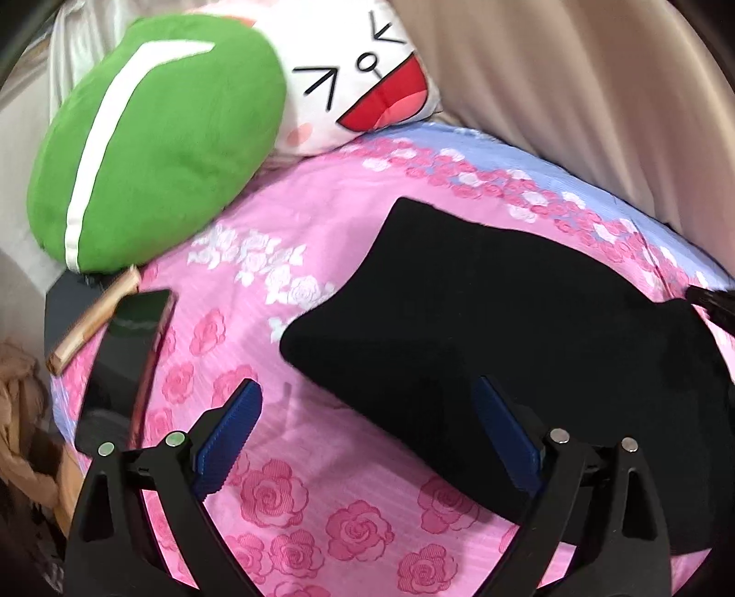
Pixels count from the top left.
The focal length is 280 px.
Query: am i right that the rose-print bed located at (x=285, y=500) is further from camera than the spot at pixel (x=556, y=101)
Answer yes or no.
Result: No
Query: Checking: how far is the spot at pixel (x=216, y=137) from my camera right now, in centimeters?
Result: 21.5 centimeters
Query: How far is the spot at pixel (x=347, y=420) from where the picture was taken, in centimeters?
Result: 15.0 centimeters
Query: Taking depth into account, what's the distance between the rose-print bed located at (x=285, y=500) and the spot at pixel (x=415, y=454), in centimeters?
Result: 7.6 centimeters
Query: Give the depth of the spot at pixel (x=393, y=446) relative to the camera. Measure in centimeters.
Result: 14.0 centimeters
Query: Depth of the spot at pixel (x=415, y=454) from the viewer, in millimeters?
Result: 137 millimeters
